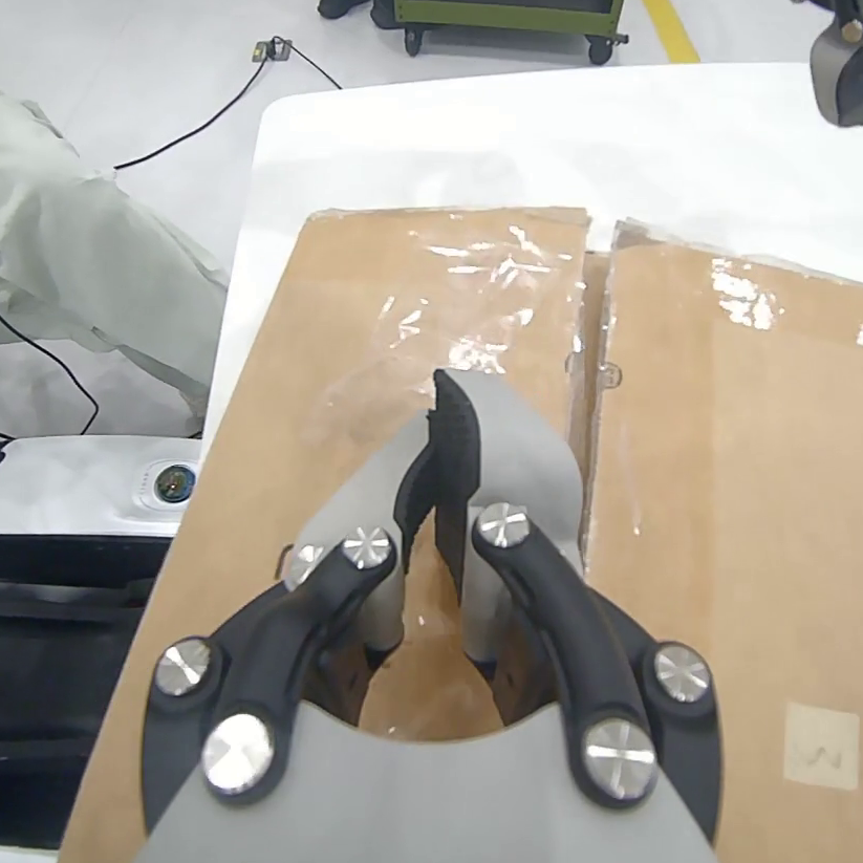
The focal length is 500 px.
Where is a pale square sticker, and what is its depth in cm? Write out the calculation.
Location: (823, 746)
Opposite edges: (819, 786), (824, 708)
Size in the image = sqrt((824 - 819)^2 + (786 - 708)^2) = 78 px
True size ≈ 1.9 cm
Distance = focal length * true size / size in the image = 500 * 1.9 / 78 = 12.2 cm
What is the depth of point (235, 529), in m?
0.16
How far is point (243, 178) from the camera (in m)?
1.29
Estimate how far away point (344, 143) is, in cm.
48.0
